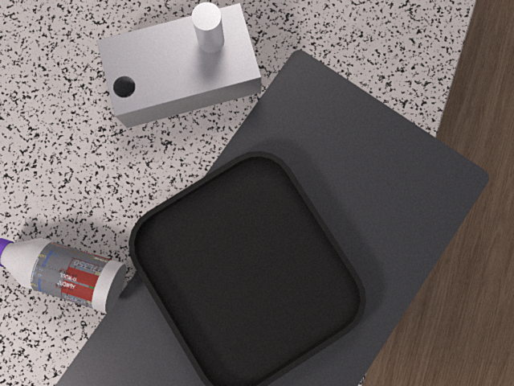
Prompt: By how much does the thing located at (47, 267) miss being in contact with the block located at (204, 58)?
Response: 0.15 m.

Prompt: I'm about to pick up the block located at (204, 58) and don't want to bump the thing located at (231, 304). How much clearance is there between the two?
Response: 0.07 m.

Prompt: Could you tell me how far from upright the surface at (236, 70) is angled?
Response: 90°.

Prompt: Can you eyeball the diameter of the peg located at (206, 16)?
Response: 0.03 m.

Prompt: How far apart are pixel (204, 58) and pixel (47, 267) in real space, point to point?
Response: 0.29 m.

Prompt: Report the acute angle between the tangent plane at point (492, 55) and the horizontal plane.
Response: 0°.

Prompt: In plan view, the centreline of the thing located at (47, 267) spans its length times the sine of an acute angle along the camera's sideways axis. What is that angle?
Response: 74°.

